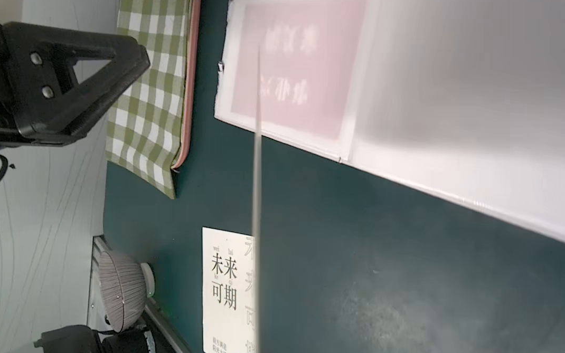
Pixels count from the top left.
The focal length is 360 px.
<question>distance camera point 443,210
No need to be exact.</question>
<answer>9 inches</answer>
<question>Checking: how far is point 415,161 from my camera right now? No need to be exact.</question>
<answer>10 inches</answer>
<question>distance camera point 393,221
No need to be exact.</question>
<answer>10 inches</answer>
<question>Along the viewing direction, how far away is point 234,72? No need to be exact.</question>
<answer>15 inches</answer>
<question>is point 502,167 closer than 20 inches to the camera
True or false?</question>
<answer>True</answer>
